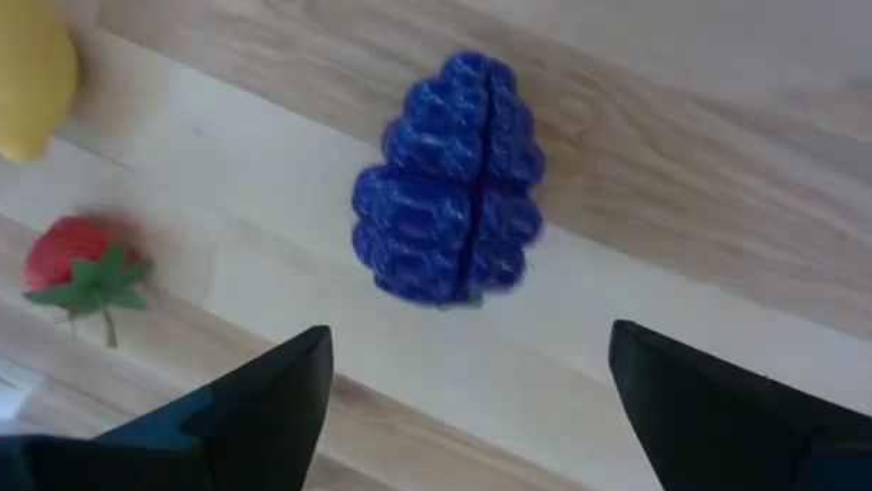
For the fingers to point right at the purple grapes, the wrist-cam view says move up.
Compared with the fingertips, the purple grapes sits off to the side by 0.5 centimeters to the left.
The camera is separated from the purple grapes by 10.6 centimeters.
